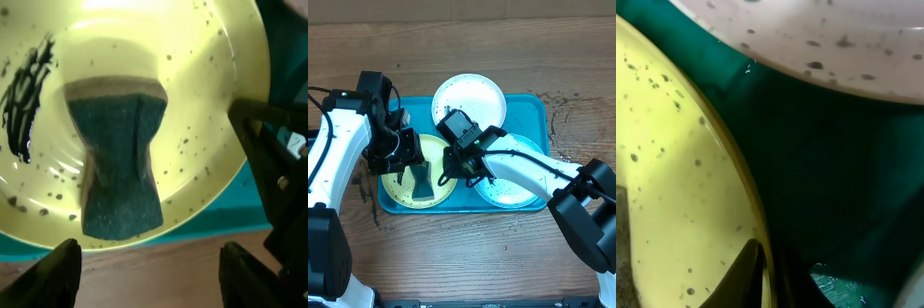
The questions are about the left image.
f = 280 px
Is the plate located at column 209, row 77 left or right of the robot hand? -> Right
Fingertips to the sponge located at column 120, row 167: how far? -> 6.2 centimetres
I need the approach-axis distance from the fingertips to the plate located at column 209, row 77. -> 10.3 centimetres
